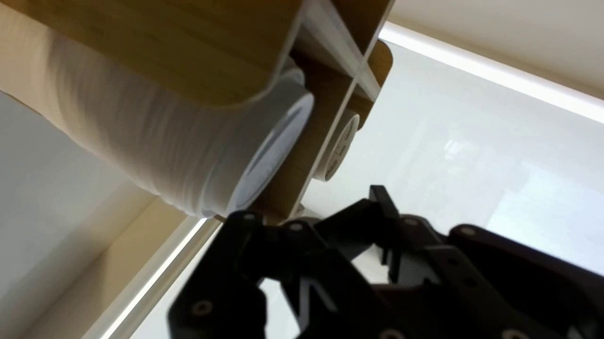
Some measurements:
Seen from the camera, which is farther off, the wooden panel @ column 188, row 42 or point column 22, row 243?
=> point column 22, row 243
Okay, point column 233, row 192 versus point column 543, row 186: which one's closer to the camera?
=> point column 233, row 192
Of point column 501, row 226 and point column 18, row 30, which one is farther from the camera?
=> point column 501, row 226
Tell which is farther away: point column 555, row 73 or point column 109, row 152.
=> point column 555, row 73
Kindly provide the distance between point column 22, row 243 and the wooden panel @ column 188, row 42. Report lengths in inches. Just the number.
=> 26.1
Using depth, how far is point column 18, row 30 from point column 555, row 73 in inches? Just the number.
=> 51.9
